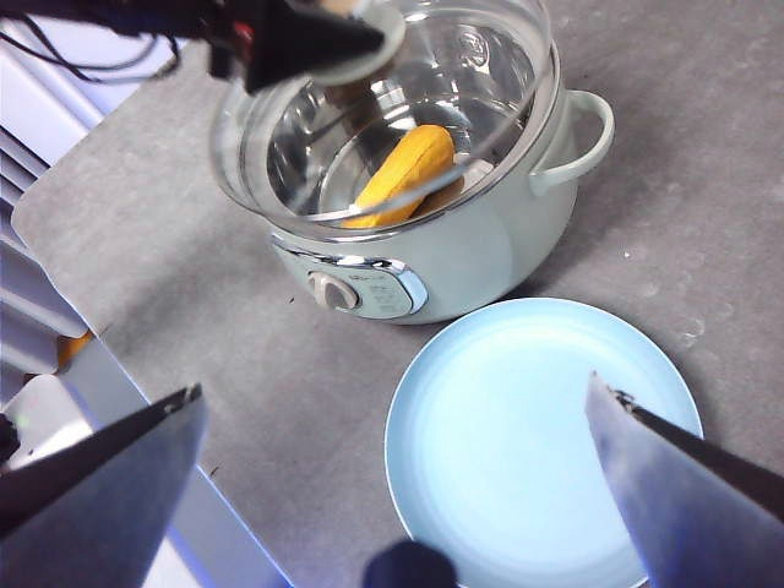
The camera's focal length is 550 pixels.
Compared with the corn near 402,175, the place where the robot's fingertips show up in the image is lower.
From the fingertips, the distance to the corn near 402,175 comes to 311mm.
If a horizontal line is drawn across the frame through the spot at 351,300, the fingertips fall below it.
